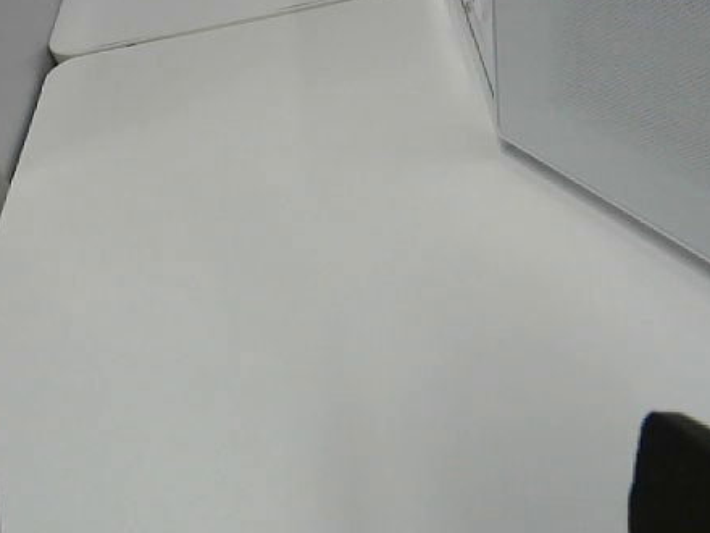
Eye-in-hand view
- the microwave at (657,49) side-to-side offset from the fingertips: right by 166 millimeters
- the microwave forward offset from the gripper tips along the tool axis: 286 millimeters
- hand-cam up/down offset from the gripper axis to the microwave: up by 33 millimeters
